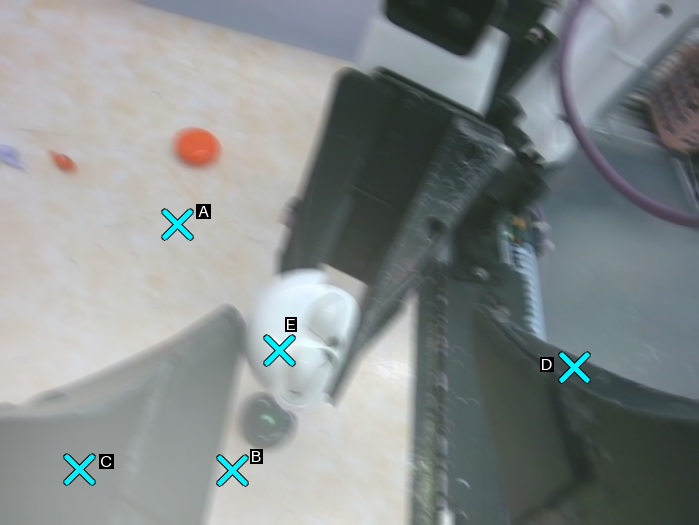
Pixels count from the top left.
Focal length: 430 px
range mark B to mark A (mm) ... 258
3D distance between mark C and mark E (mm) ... 78
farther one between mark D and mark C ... mark D
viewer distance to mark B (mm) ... 366
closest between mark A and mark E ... mark E
